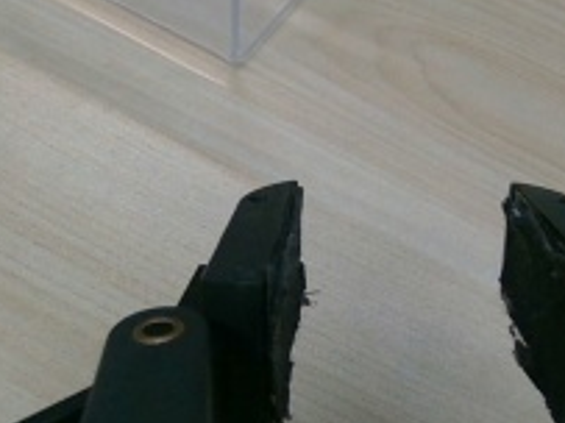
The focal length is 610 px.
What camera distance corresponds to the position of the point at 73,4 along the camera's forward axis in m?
0.19

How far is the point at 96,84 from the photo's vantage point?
177 mm

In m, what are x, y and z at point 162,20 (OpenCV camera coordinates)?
(-0.035, -0.057, 0.185)

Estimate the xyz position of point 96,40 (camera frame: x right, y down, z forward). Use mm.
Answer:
(-55, -51, 185)

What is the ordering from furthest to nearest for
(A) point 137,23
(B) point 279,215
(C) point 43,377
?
(A) point 137,23
(C) point 43,377
(B) point 279,215

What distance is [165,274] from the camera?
5.96 inches

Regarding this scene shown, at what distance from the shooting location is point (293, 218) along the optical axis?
0.304ft

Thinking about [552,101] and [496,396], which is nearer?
[496,396]

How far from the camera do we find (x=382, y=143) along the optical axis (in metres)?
0.17

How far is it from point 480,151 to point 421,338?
0.06m

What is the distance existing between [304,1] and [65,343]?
0.13 metres

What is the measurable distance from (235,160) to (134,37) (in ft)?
0.17

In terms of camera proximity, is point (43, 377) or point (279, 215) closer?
point (279, 215)

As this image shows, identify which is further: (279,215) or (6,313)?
(6,313)

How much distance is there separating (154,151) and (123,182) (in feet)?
0.04

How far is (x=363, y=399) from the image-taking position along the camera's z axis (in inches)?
5.52

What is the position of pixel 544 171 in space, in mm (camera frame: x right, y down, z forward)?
(79, -12, 175)

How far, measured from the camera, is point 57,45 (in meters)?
0.18

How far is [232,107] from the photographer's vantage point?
17.7cm

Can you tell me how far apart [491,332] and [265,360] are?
94 mm

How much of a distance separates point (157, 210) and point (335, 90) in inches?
2.54

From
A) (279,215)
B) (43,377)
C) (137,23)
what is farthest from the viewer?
(137,23)

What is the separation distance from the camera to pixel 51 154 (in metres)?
0.17
